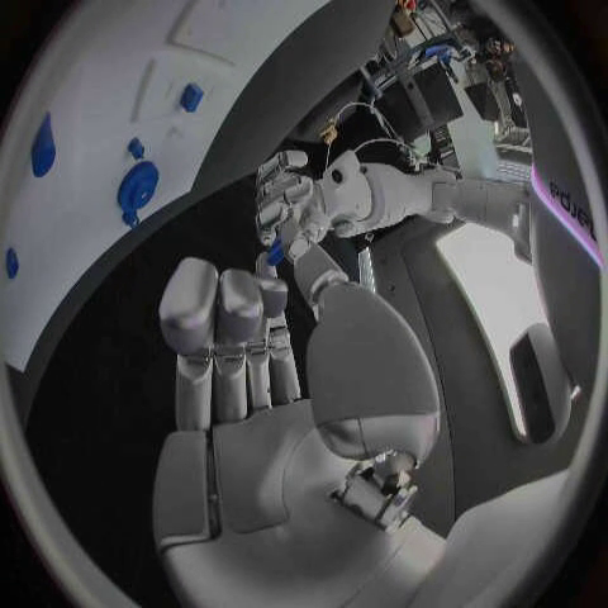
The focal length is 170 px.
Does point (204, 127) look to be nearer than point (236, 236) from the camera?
Yes

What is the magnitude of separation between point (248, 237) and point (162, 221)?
2.421 ft

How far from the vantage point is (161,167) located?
16.4cm

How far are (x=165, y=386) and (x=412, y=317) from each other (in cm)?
209.4

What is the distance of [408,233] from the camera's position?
2.284 m

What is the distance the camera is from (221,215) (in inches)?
34.14

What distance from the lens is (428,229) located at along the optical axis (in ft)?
6.629

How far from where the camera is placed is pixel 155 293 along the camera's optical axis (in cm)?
47.8

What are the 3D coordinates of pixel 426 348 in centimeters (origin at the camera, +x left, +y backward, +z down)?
(-124.6, -137.5, 35.8)

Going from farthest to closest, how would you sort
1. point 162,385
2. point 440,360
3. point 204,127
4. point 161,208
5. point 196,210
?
point 440,360
point 196,210
point 162,385
point 161,208
point 204,127

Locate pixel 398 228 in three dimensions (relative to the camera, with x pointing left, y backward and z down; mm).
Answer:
(-1658, -2462, -1002)

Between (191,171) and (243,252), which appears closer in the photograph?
(191,171)

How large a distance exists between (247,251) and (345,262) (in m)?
1.644

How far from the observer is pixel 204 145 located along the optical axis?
8.51 inches

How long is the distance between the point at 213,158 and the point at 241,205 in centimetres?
80.8

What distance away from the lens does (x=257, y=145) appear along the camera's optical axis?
419 mm

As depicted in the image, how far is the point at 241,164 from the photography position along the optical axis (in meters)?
0.444

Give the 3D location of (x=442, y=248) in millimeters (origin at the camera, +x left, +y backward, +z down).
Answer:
(-1876, -1716, -571)

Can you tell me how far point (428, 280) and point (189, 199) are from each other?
7.447 ft

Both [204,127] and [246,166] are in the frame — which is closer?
[204,127]

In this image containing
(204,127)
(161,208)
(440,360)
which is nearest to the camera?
(204,127)

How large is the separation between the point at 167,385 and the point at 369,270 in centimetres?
266.6

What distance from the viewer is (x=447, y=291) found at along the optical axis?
145.4 cm
